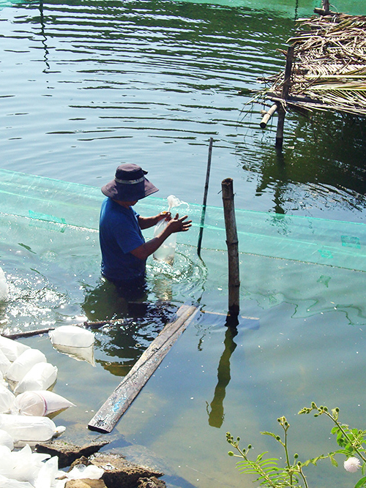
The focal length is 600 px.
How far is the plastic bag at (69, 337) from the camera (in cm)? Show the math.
Endpoints: (48, 333), (94, 339)
Physical span ≈ 37.2 cm
Span in the image = √((94 − 48)² + (339 − 333)²) = 46 px
Distance = focal length × physical span ÷ span in the image = 600 × 37.2 ÷ 46 = 485.2 cm
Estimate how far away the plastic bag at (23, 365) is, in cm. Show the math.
Endpoints: (6, 378), (41, 351)
Physical span ≈ 31.5 cm
Span in the image = √((41 − 6)² + (378 − 351)²) = 44 px
Distance = focal length × physical span ÷ span in the image = 600 × 31.5 ÷ 44 = 429.5 cm
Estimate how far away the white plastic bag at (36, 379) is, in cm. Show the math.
Endpoints: (46, 362), (18, 393)
Physical span ≈ 29.8 cm
Span in the image = √((46 − 18)² + (393 − 362)²) = 42 px
Distance = focal length × physical span ÷ span in the image = 600 × 29.8 ÷ 42 = 425.7 cm
